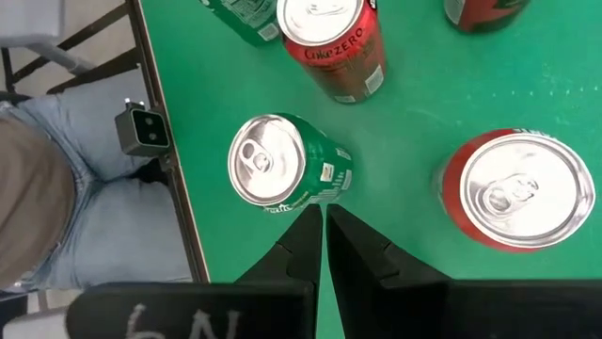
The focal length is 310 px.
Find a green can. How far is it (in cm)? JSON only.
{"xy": [289, 165], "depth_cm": 18.3}
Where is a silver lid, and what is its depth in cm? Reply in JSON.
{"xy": [528, 192], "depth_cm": 14.4}
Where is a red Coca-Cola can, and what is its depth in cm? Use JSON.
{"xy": [477, 15], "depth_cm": 23.1}
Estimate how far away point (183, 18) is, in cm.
37.1
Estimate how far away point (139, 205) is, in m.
0.608
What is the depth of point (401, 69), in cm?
28.3
